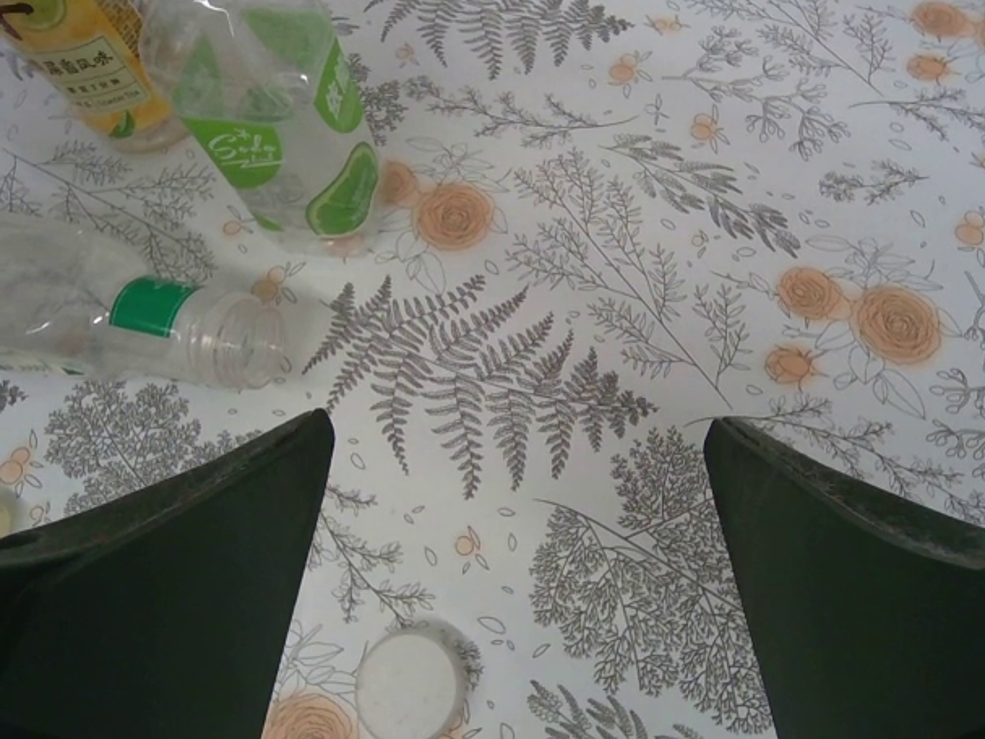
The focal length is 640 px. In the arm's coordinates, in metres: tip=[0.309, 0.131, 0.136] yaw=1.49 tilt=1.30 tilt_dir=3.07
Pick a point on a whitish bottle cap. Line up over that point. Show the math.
Whitish bottle cap: at (409, 678)
Spot straight below the gripper: (529, 519)
Error right in the picture ≈ -0.042 m
Error up in the picture ≈ -0.059 m
Picture right, in the arm's axes = (cos(yaw), sin(yaw)) = (cos(1.49), sin(1.49)) = (0.081, 0.997)
Picture up, in the arm's axes = (-sin(yaw), cos(yaw)) = (-0.997, 0.081)
Move = error right · picture right + error up · picture up = -0.042 · (0.081, 0.997) + (-0.059) · (-0.997, 0.081) = (0.055, -0.047) m
Goal = tip + move = (0.309, 0.131) + (0.055, -0.047) = (0.364, 0.084) m
Length of the move = √(0.055² + (-0.047)²) = 0.072 m
Already lined up (within 0.02 m)? 0.072 ≥ 0.02, so no
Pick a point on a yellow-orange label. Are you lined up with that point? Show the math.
Yellow-orange label: at (85, 52)
Spot straight below the gripper: (529, 519)
Error right in the picture ≈ -0.197 m
Error up in the picture ≈ 0.191 m
Picture right, in the arm's axes = (cos(yaw), sin(yaw)) = (cos(1.49), sin(1.49)) = (0.081, 0.997)
Picture up, in the arm's axes = (-sin(yaw), cos(yaw)) = (-0.997, 0.081)
Move = error right · picture right + error up · picture up = -0.197 · (0.081, 0.997) + 0.191 · (-0.997, 0.081) = (-0.206, -0.181) m
Goal = tip + move = (0.309, 0.131) + (-0.206, -0.181) = (0.103, -0.050) m
Length of the move = √((-0.206)² + (-0.181)²) = 0.274 m
Lined up (within 0.02 m)? 0.274 ≥ 0.02, so no
